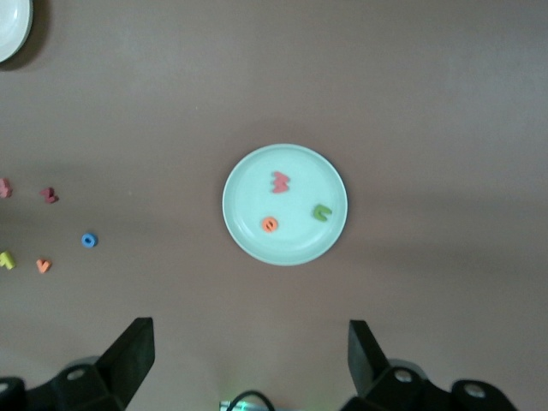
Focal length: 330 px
The arm's lateral step to align the jaws with the blue plate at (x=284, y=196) is 1 inch right.
Counting only the direction the gripper points, the blue plate is ahead of the jaw tips by 15 inches.
